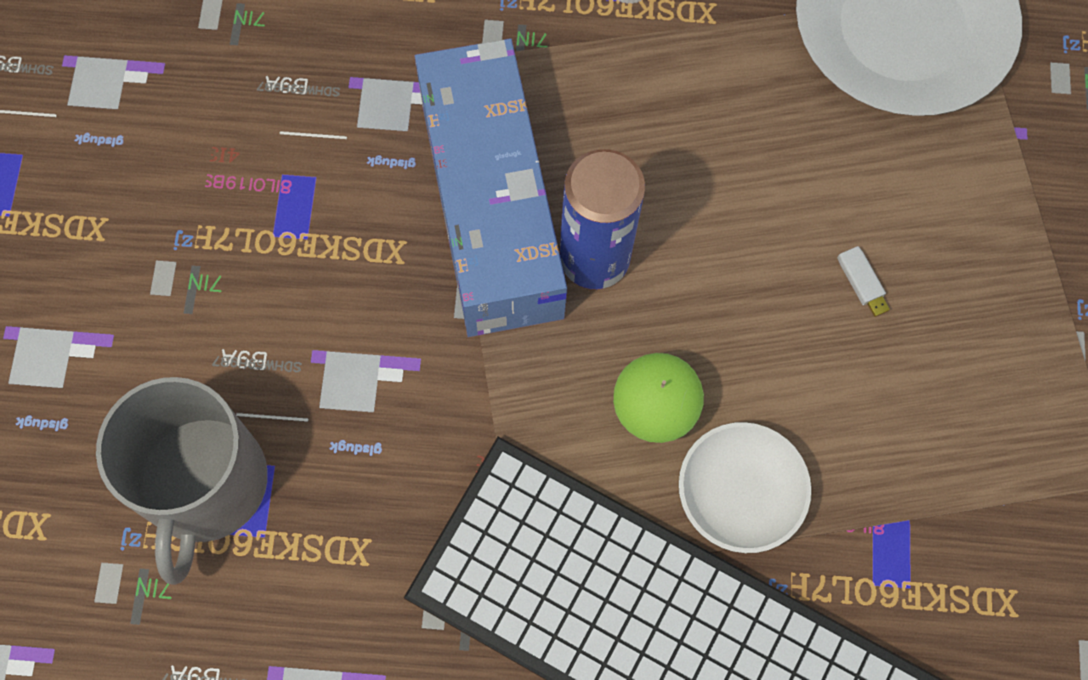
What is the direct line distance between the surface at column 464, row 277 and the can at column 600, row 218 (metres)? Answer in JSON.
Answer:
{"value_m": 0.113}
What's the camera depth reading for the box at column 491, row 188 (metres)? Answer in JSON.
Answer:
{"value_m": 0.937}
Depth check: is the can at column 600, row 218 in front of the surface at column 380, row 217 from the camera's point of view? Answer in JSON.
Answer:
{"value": true}
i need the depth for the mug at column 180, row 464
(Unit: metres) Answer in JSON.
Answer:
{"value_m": 0.938}
